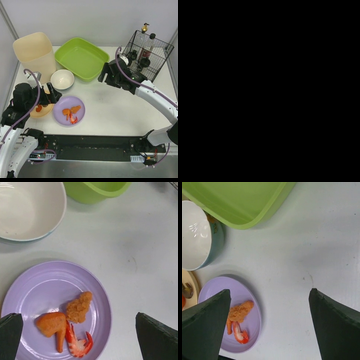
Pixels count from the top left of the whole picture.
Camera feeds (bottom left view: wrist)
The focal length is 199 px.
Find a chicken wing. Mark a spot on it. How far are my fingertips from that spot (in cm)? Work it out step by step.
Where the fingertips would meet: at (78, 318), depth: about 14.9 cm
Chicken wing: at (50, 323), depth: about 32.8 cm
Ahead = object depth - fingertip depth = 32.8 - 14.9 = 17.9 cm
Right of the fingertips: about -4.7 cm
Down from the fingertips: about 3.1 cm
Total distance = sqrt(ahead^2 + right^2 + down^2) = sqrt(17.9^2 + (-4.7)^2 + 3.1^2) = 18.8 cm
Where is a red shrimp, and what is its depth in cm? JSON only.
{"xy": [78, 341], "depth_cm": 35.8}
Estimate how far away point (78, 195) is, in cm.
37.1
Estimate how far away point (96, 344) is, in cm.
37.4
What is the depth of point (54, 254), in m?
0.373
